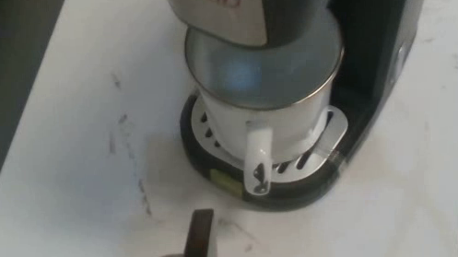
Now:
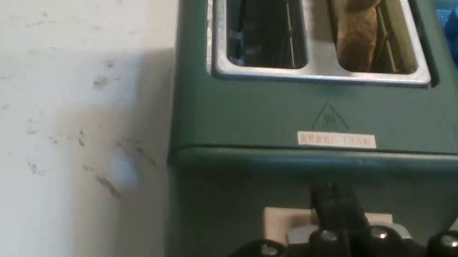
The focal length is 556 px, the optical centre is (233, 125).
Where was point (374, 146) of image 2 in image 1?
out of view
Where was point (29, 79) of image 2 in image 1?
[445, 13]
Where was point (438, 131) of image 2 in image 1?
out of view
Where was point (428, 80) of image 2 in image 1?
out of view
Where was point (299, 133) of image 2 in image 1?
out of view
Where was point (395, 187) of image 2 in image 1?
out of view
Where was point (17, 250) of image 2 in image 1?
out of view
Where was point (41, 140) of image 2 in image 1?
out of view
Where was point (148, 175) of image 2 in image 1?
out of view
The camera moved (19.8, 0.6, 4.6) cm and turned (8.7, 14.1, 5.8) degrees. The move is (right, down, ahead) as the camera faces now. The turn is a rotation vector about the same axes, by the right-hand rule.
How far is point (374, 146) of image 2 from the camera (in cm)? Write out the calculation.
In image 1: out of view, so can't triangulate
Depth ~ 21.1 cm
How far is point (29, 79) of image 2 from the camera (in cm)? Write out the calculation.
In image 1: (445, 13)
Lens distortion: small
With the camera's turn undone = (445, 13) rotated by (-8.7, -14.1, -5.8) degrees = (289, 90)
Shift in x = 289 - 29 = 260 px
Pixels from centre = 289 - 233 = 56 px
Depth = (focal length * move right - pixels from centre * move ahead) / shift = (556 * 19.8 - 56 * 4.6) / 260 = (11008.8 - 257.6) / 260 = 10751.2 / 260 = 41.4 cm
